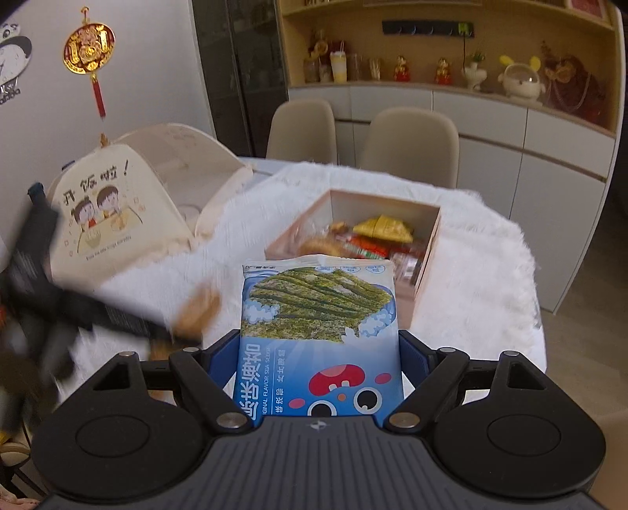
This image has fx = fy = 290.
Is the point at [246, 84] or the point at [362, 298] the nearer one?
The point at [362, 298]
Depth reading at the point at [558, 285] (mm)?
~1089 millimetres
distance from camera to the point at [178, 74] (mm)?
~1588 millimetres
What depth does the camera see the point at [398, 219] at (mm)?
~461 millimetres
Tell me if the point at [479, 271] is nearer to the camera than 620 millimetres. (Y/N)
Y
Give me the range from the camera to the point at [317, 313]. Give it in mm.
~131 millimetres
